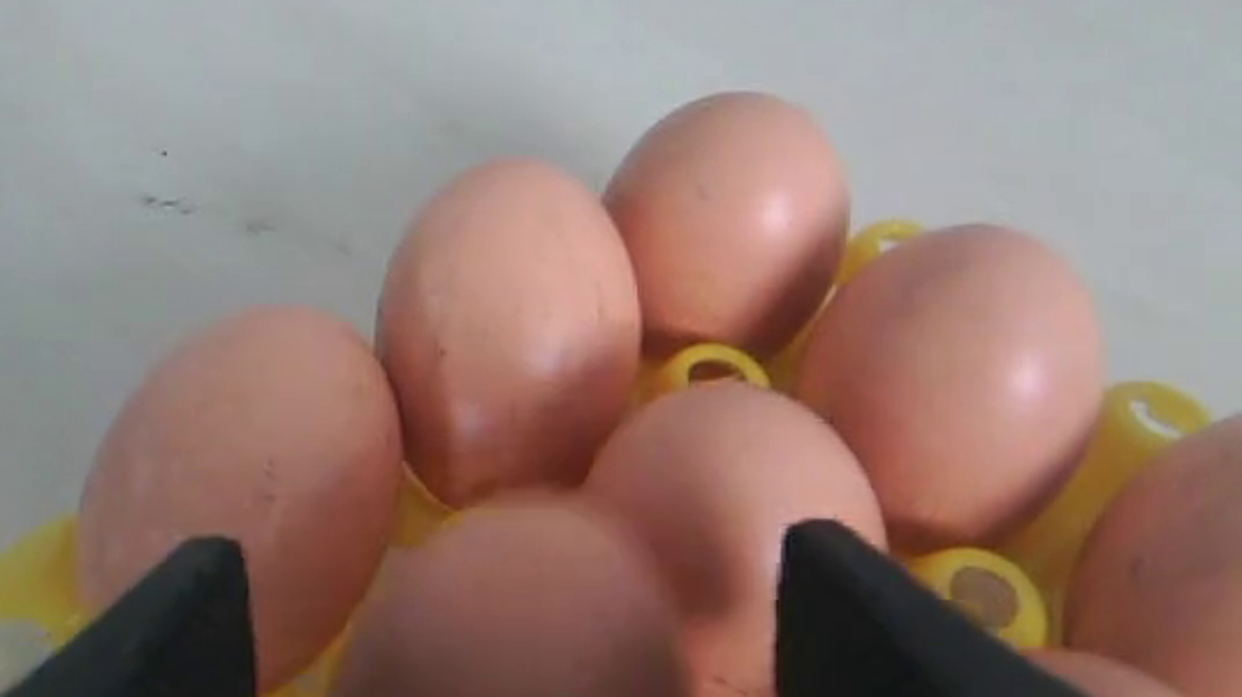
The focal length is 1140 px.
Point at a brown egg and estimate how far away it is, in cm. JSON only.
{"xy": [260, 438], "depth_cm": 15.2}
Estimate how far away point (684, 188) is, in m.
0.186
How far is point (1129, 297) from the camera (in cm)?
25.2
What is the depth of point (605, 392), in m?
0.171
